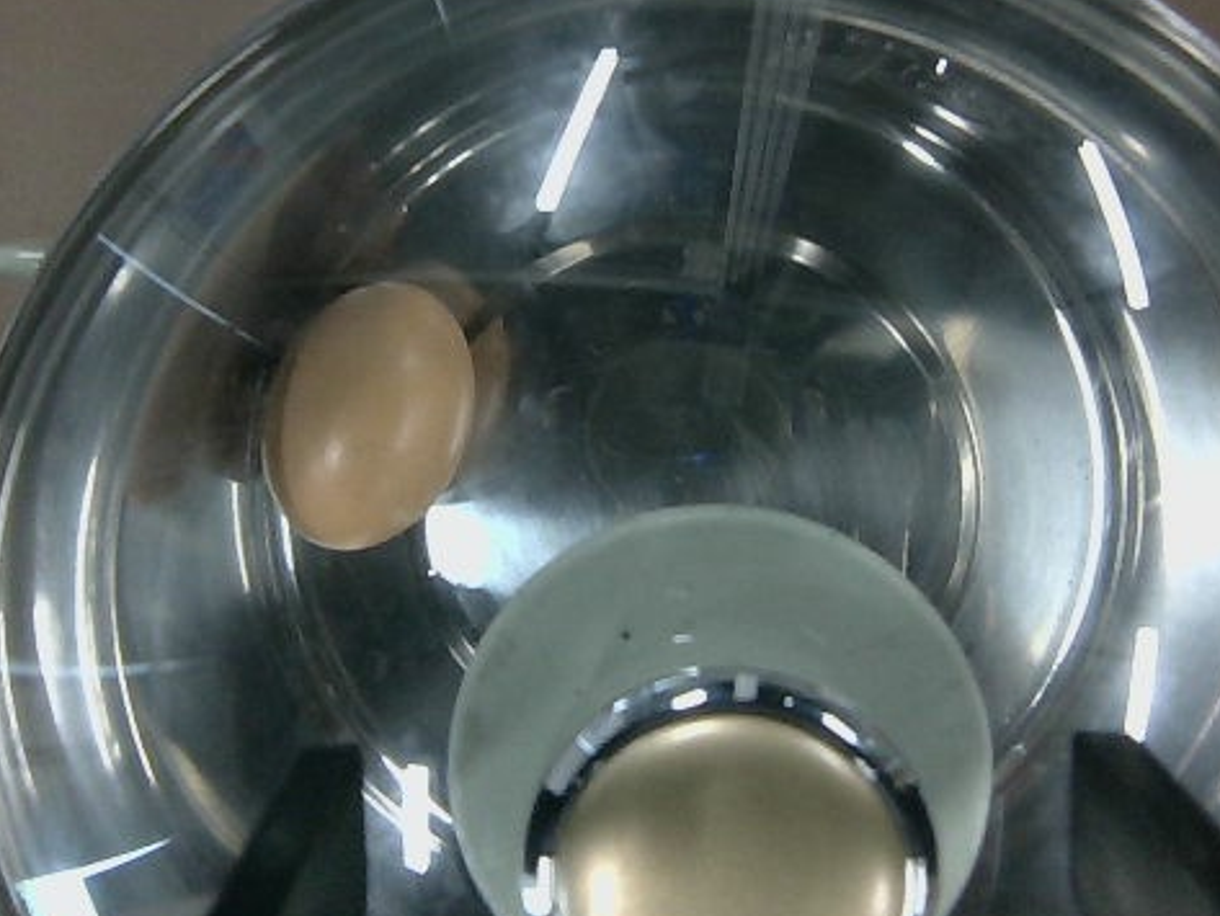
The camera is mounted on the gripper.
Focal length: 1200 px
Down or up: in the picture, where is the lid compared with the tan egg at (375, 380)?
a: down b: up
b
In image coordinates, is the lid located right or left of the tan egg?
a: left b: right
b
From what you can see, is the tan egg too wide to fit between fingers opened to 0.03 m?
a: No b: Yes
b
